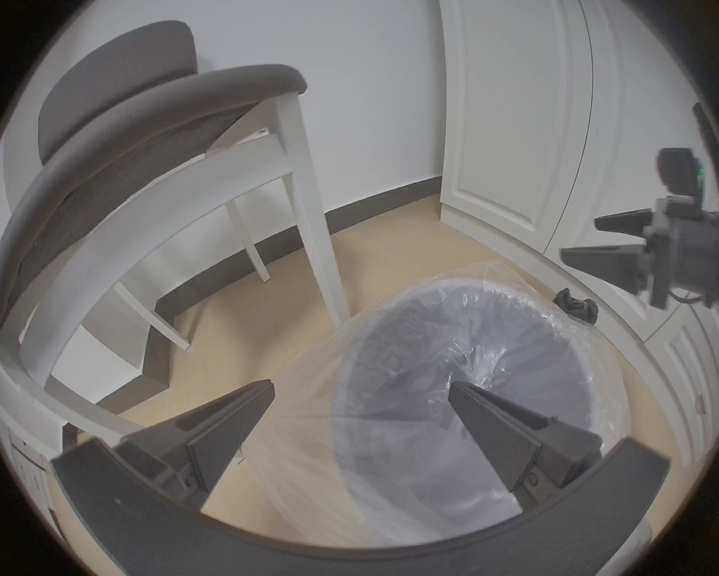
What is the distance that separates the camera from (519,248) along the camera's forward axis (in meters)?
0.477

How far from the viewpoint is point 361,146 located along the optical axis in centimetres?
58.3

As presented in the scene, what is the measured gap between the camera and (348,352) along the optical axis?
14.4 centimetres

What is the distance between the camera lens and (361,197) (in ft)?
2.330

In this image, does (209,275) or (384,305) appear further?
(209,275)

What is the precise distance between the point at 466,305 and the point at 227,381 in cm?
50.1

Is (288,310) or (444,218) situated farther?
(444,218)

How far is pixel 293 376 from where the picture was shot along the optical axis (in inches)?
14.83

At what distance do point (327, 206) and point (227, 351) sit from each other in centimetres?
56.3

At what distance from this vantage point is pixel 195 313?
0.531 metres

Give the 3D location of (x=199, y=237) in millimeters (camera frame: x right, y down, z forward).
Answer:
(-478, -154, 469)

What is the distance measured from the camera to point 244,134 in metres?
0.157

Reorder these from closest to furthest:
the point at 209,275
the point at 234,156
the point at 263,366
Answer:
the point at 234,156 < the point at 263,366 < the point at 209,275

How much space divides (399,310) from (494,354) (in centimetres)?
13.6

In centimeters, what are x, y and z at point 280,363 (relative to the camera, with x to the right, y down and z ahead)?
(-17.7, 16.8, 39.9)

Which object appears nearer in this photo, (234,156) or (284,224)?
(234,156)

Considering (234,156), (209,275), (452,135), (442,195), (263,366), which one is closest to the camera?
(234,156)

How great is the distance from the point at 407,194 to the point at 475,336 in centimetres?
79.7

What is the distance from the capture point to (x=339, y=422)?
11.5cm

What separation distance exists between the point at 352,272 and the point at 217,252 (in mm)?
439

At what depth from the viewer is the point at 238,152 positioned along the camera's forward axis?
0.374ft

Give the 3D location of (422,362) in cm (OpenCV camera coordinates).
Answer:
(6.3, 7.3, 18.0)

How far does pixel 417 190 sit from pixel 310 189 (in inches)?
32.57
